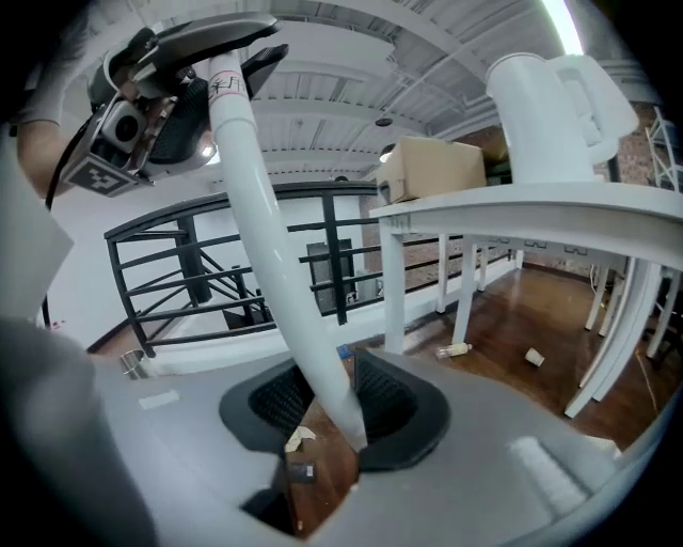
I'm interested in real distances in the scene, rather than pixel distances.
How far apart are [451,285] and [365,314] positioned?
2.995 ft

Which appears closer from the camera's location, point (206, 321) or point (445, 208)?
point (445, 208)

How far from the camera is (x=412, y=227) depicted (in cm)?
36.7

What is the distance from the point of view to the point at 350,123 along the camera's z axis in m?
2.689

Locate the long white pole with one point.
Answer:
(261,215)

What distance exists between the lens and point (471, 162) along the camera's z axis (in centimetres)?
26.7

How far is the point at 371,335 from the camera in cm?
102.1

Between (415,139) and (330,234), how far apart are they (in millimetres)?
657

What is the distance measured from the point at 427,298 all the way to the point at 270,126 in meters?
3.844

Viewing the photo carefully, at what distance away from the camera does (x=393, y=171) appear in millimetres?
342

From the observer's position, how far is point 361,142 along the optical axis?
140.34 inches

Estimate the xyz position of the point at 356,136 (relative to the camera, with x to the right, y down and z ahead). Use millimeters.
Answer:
(465, -3159, 3231)

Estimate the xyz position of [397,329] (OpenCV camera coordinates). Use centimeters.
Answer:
(21.3, 21.9, 53.3)

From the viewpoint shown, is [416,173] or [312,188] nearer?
[416,173]

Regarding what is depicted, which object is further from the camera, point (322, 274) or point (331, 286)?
point (322, 274)

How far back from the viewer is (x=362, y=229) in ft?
21.321

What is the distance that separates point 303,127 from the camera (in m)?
2.689

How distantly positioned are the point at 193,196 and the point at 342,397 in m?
5.302
